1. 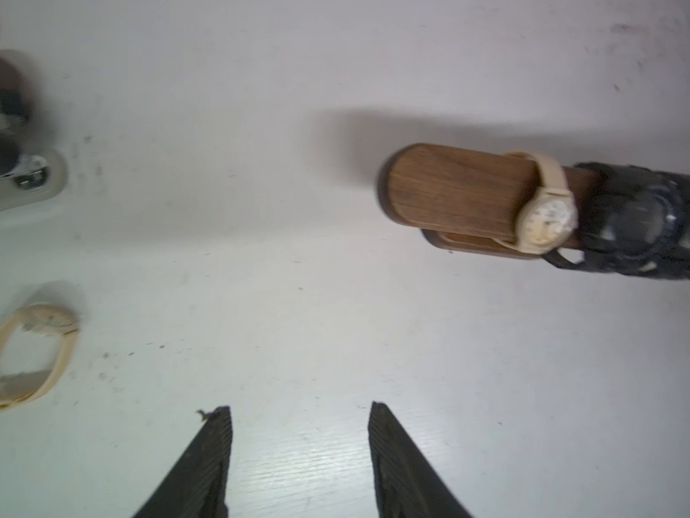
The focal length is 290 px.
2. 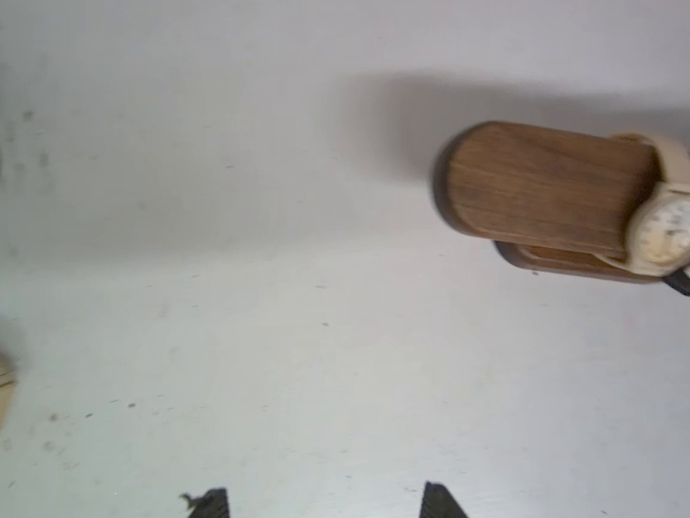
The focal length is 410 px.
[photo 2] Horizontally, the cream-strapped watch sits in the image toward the right.
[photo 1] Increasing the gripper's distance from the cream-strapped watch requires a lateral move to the left.
